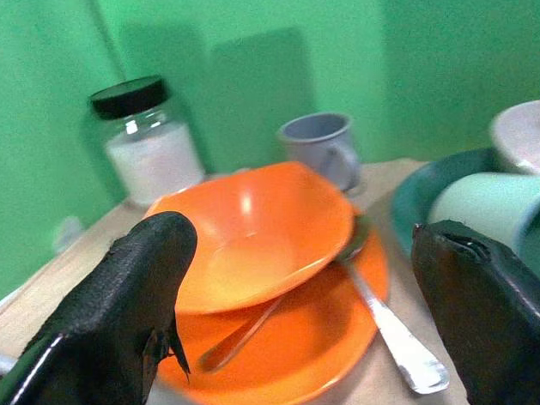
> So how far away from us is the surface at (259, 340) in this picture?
24.2 centimetres
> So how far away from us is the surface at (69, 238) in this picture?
41.1 centimetres
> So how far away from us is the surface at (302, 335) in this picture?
23.7 centimetres
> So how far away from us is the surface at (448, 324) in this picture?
7.9 centimetres
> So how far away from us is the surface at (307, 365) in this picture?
21.8 centimetres
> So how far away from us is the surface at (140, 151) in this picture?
40.2 centimetres
